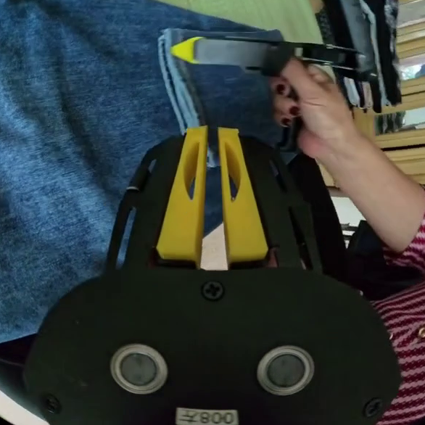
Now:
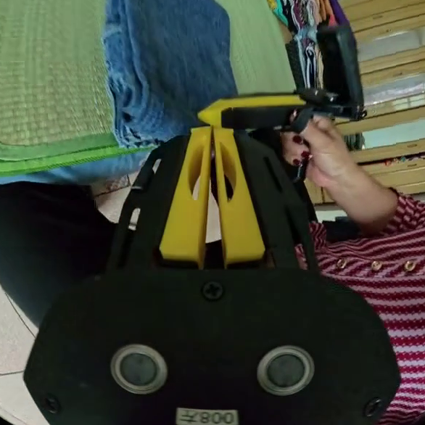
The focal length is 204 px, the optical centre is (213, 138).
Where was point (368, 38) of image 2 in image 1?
[407, 0]
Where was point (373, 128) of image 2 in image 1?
[414, 107]
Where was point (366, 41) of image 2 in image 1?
[405, 3]
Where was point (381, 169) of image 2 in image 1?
out of view
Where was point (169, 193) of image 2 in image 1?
on the gripper
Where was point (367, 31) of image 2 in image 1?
out of view
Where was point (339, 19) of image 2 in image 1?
out of view
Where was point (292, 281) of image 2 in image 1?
on the gripper
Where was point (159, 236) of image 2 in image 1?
on the gripper
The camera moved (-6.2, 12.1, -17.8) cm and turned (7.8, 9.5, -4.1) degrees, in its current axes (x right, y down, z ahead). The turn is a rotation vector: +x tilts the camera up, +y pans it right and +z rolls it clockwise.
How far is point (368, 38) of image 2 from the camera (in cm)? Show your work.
Match in image 1: (407, 0)
Lens distortion: too large to triangulate
Depth by eye ≈ 128.1 cm
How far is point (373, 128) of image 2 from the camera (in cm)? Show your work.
Match in image 1: (414, 107)
Lens distortion: too large to triangulate
Depth by eye ≈ 143.8 cm
